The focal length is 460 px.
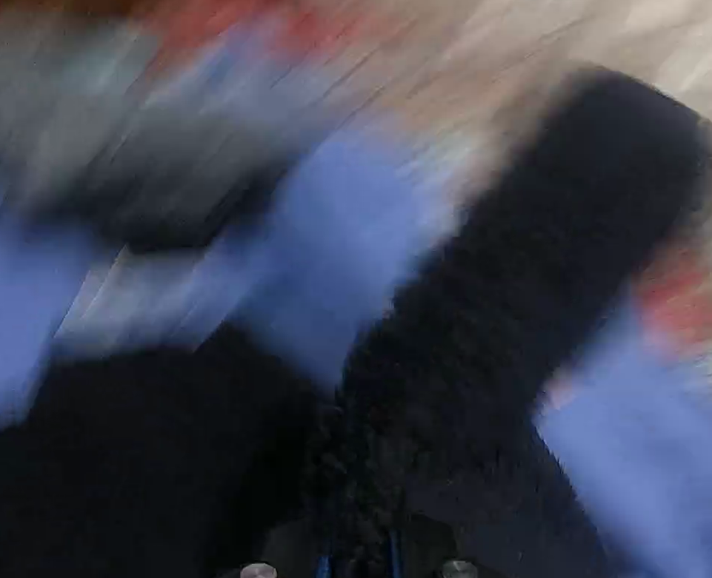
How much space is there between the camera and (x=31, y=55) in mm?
301

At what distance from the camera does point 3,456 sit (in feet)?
0.470

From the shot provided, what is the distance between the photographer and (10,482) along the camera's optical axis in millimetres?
138

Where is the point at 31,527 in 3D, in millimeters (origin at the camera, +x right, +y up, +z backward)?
(-134, -89, -130)

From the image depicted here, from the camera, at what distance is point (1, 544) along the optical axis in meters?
0.117

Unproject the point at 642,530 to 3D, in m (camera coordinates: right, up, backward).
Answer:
(0.238, -0.185, -0.278)

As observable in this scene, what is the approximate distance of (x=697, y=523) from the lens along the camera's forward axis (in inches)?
10.64

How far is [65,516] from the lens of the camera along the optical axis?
5.52 inches

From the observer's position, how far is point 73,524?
0.457ft

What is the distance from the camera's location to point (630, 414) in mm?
321

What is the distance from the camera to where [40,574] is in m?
0.117
